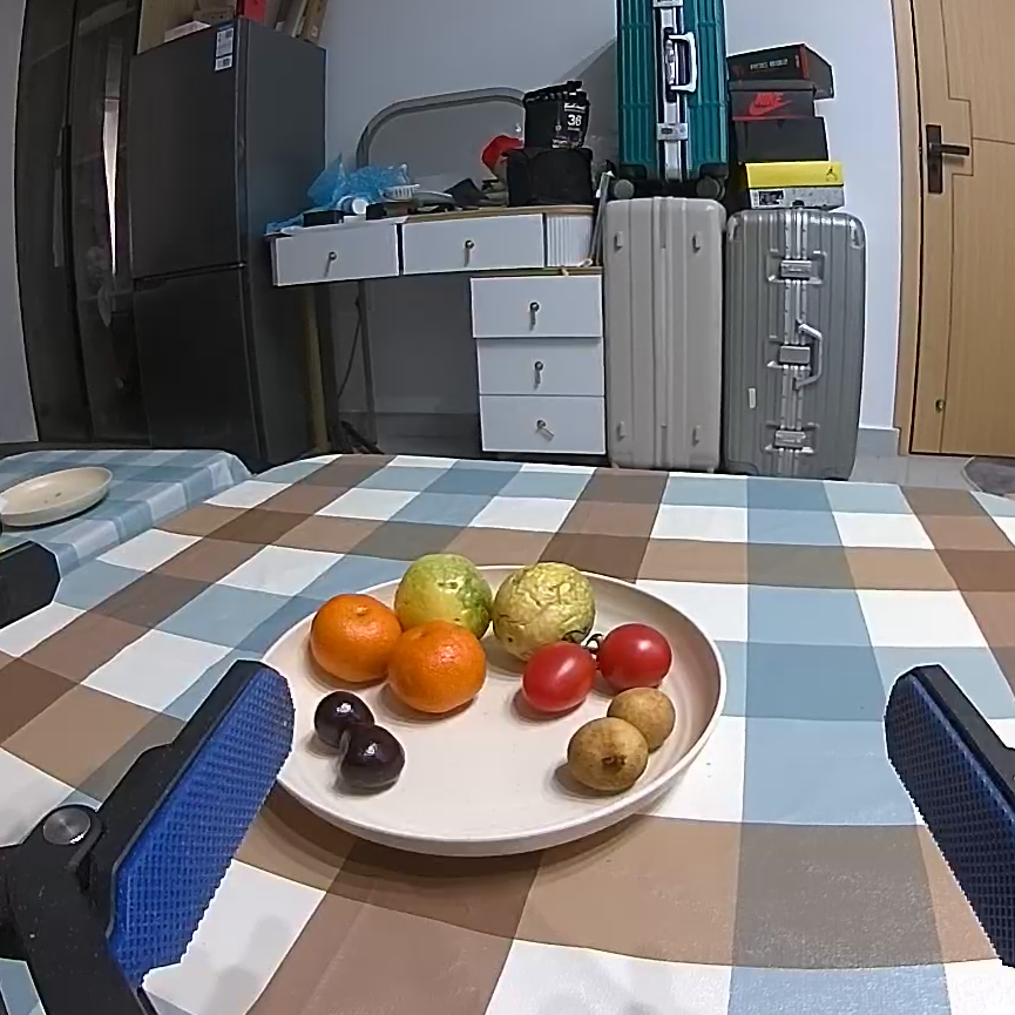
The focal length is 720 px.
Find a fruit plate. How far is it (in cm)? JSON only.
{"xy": [487, 782], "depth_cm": 25.9}
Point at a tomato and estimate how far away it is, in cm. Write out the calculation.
Position in the image: (630, 655)
Opposite edges: (596, 659), (671, 652)
Size in the image = √((671 − 596)² + (659 − 652)²) = 75 px
Actual size ≈ 3.3 cm
Depth = focal length × actual size / size in the image = 720 × 3.3 / 75 = 31.7 cm
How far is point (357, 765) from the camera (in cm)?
24.4
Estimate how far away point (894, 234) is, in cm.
216.6
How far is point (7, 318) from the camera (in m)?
2.41
